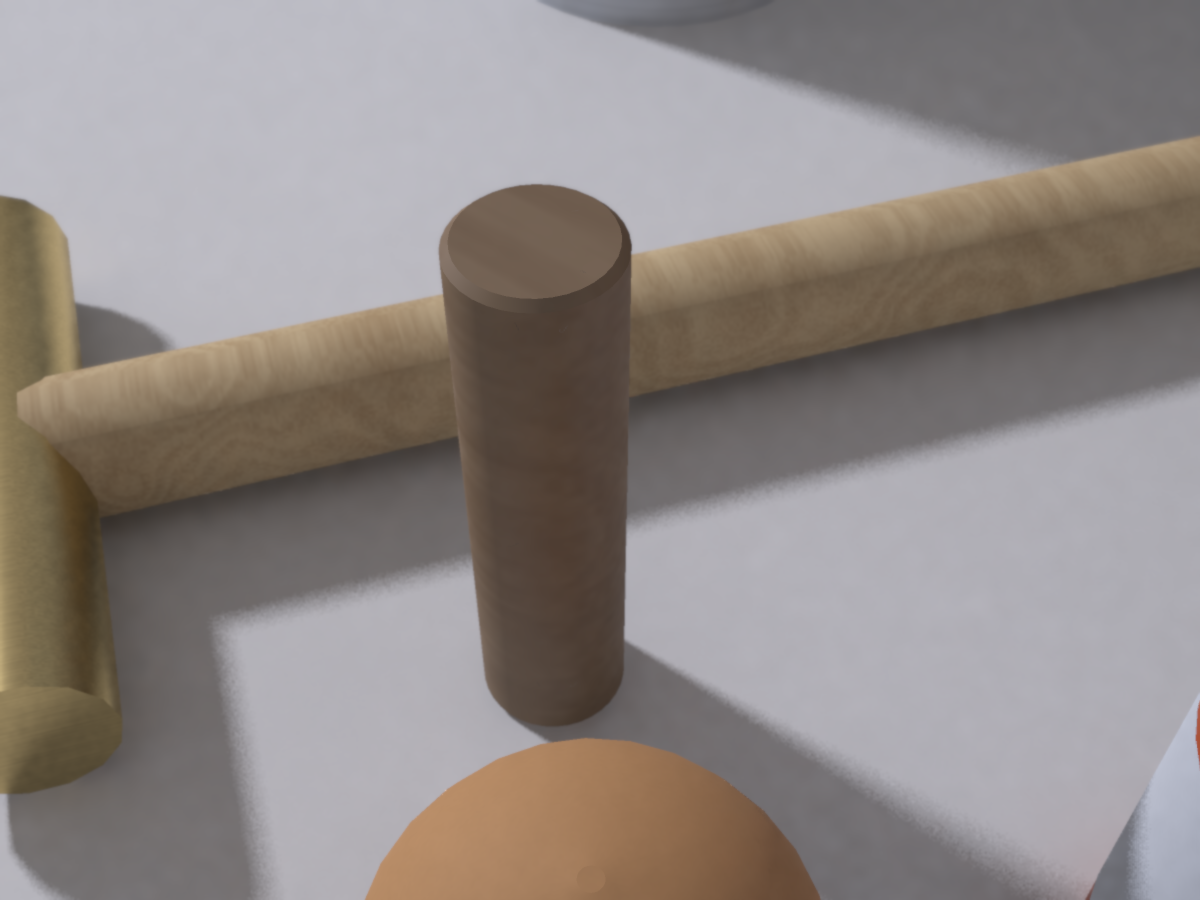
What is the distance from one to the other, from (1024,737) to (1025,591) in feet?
0.091

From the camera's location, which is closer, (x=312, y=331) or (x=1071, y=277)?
(x=312, y=331)

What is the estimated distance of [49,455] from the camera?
0.234 m

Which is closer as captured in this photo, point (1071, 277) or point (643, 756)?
point (643, 756)

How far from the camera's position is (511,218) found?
17.1 cm

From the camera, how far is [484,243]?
0.552ft

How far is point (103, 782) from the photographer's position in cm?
22.2

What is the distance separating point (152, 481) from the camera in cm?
24.2

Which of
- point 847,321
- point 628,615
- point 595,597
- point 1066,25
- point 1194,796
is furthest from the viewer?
point 1066,25

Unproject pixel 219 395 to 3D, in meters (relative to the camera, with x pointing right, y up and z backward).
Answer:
(-0.062, 0.009, -0.242)

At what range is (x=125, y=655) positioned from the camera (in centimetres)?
23.7

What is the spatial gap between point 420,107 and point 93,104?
7.3 cm

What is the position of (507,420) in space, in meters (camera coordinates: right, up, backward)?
(-0.011, 0.003, -0.176)

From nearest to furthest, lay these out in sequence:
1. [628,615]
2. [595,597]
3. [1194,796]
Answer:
[1194,796] → [595,597] → [628,615]

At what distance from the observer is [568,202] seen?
0.173 meters

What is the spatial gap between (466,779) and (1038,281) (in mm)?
155

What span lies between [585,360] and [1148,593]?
4.84 inches

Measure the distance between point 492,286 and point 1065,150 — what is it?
20.0 cm

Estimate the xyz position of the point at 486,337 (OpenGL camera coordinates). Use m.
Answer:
(-0.013, 0.013, -0.167)

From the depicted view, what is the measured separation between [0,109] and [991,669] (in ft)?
0.803

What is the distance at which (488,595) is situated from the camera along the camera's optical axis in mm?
208

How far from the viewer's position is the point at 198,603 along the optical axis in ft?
0.799
